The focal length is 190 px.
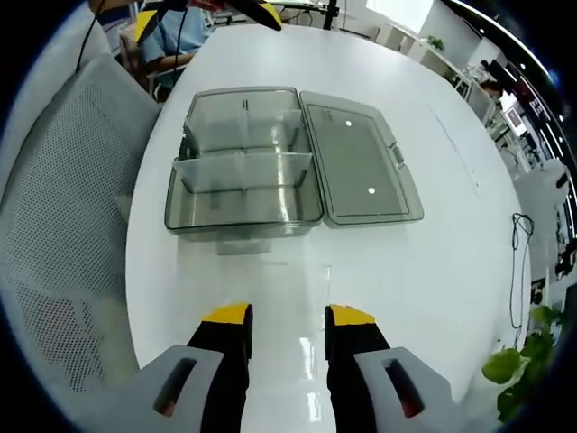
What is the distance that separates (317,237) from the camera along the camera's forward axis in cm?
17.7

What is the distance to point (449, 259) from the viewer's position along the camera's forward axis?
0.190 meters

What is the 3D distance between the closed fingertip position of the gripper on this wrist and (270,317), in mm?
37

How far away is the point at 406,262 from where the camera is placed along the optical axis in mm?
180

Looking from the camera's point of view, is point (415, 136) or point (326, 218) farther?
point (415, 136)

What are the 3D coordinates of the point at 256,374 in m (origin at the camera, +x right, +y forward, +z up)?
(-0.029, 0.128, -0.138)

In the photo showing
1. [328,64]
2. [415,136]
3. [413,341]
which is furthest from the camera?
[328,64]

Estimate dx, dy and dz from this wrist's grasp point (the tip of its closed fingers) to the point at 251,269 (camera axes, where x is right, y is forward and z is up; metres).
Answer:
(-0.037, 0.035, 0.020)

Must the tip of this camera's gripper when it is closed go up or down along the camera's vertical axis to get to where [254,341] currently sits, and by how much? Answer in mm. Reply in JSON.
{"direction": "down", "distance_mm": 42}

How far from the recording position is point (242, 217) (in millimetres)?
172

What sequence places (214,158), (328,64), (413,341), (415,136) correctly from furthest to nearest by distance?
(328,64) → (415,136) → (413,341) → (214,158)

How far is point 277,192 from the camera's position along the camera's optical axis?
18.5 centimetres

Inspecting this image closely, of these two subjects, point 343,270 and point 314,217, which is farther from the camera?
point 343,270

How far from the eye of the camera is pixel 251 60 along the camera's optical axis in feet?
0.908

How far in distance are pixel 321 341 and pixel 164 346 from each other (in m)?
0.149

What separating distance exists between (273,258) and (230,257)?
3.9cm

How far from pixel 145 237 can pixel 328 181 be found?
0.188m

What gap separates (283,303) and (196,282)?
3.14 inches

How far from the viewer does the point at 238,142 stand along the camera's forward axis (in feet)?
0.652

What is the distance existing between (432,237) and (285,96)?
0.820ft

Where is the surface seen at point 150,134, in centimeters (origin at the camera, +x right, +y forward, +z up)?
(-20.5, 20.5, 12.7)

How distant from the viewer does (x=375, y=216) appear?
0.526 ft

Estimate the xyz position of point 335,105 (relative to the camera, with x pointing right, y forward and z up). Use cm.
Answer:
(5.8, 20.1, 14.4)

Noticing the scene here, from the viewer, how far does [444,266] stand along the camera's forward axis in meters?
0.185

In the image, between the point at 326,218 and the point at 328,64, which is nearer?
the point at 326,218

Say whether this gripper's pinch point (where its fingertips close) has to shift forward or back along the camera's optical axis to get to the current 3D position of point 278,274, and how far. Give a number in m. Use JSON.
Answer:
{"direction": "forward", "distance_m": 0.036}

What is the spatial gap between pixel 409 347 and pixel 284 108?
31.6cm
